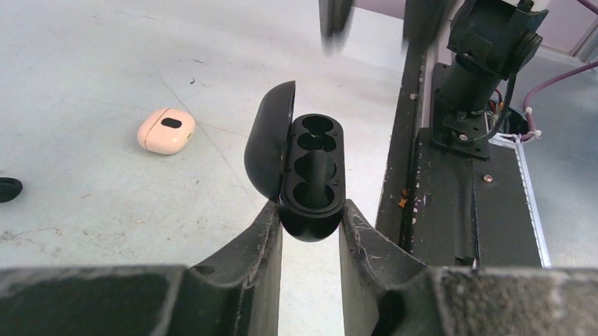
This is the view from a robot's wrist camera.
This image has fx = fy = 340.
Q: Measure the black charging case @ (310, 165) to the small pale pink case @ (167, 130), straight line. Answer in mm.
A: about 238 mm
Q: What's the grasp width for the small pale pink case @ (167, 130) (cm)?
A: about 4.5 cm
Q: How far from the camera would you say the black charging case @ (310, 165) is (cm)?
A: about 12.9 cm
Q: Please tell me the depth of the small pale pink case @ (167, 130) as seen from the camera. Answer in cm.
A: about 31.7 cm
